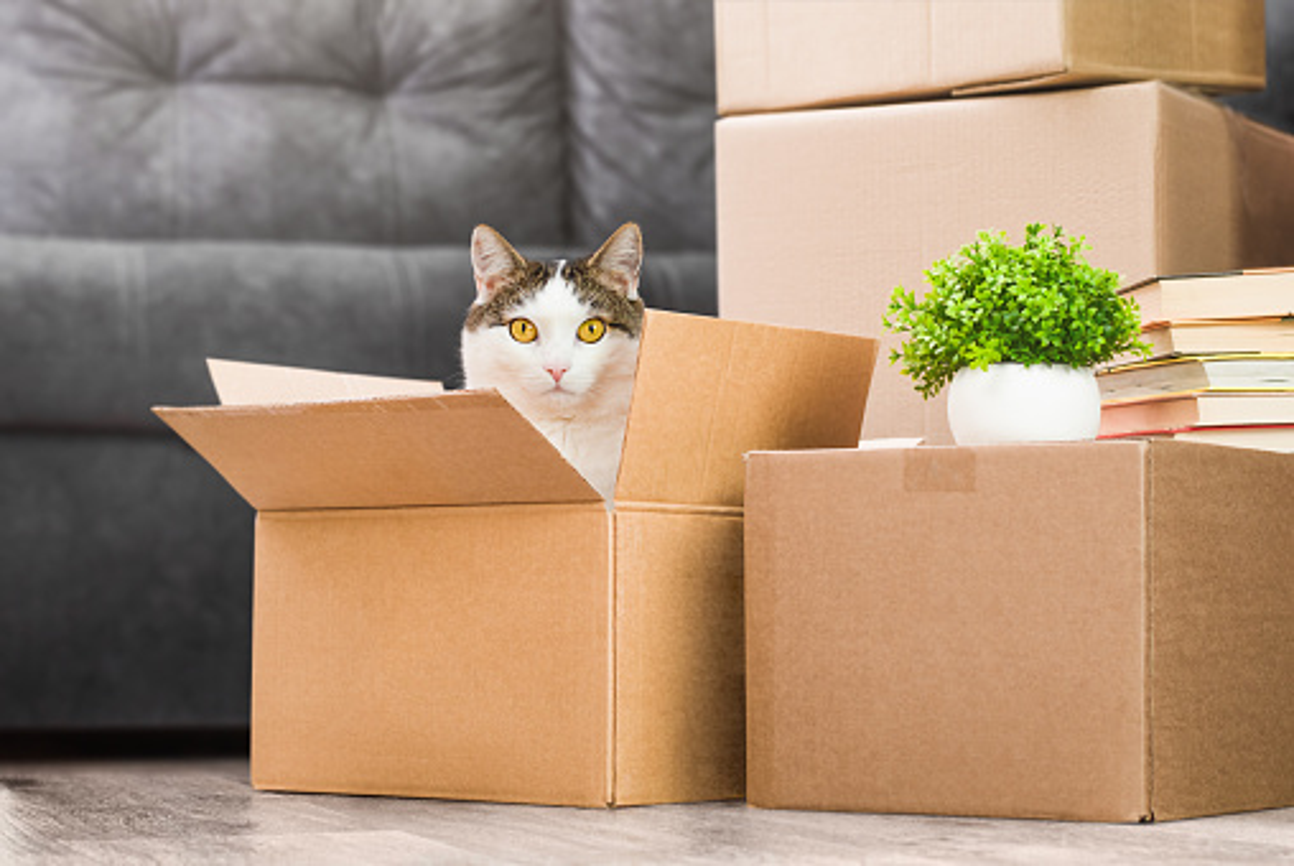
Give me the range from the camera to the cat inside box at (561, 342). Measure in meters. -> 1.7
Give me the range from the camera to the cardboard box at (520, 576). Measure in meters. -> 1.5
Give me the range from the camera to the white ceramic pot. Measure in meters. -> 1.5
Give me the range from the camera to pixel (1221, 222). Measure in meters. -> 1.8
Give me the range from the camera to the potted plant at (1015, 337). Measure in meters. -> 1.5
Give me the range from the camera to pixel (505, 559). Measure in meters. -> 1.6
I'm trying to figure out how much farther back pixel (154, 602) is than pixel (492, 490). Any idea? Measure in meters. -> 0.6
Please compute the straight-line distance between the cat inside box at (561, 342) and the potted plant at (1015, 337). Measure in meters. -> 0.3
